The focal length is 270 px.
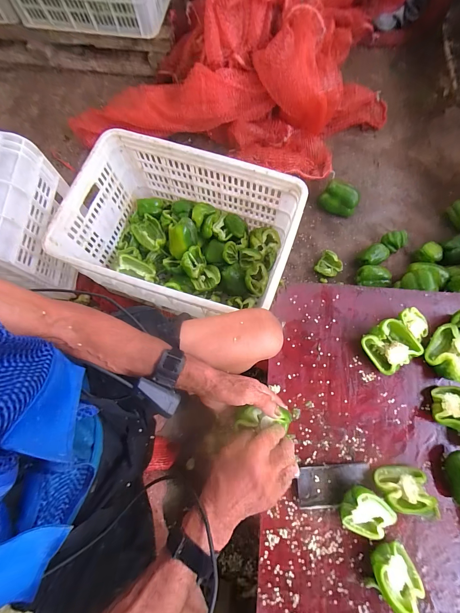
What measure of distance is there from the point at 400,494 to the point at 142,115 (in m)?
1.480

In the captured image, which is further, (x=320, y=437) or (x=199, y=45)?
(x=199, y=45)

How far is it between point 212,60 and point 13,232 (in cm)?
141.5

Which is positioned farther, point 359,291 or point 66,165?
point 66,165

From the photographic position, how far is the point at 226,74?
1.272 meters

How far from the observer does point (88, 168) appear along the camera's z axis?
0.674 metres

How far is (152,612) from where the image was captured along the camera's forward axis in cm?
29.6

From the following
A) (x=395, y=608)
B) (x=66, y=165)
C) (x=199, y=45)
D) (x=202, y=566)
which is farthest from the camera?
(x=199, y=45)

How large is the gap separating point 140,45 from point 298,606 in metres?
2.255

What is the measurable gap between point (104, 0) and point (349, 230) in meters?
1.476

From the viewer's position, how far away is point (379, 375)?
0.516 m

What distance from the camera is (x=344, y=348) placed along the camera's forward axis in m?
0.533

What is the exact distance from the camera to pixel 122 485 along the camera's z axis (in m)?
0.432

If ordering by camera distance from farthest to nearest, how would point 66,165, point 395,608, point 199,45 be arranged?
point 199,45
point 66,165
point 395,608

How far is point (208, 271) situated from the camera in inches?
32.06

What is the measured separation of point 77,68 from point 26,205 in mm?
1111

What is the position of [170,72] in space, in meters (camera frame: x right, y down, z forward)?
(-0.333, -1.304, 1.519)

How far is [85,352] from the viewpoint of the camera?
0.399m

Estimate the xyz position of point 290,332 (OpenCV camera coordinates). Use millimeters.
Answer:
(120, 51, 541)

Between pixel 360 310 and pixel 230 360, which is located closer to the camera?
pixel 230 360

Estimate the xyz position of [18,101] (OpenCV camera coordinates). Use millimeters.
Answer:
(-926, -900, 1197)

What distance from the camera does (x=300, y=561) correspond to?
18.30 inches

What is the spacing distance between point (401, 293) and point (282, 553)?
1.734ft
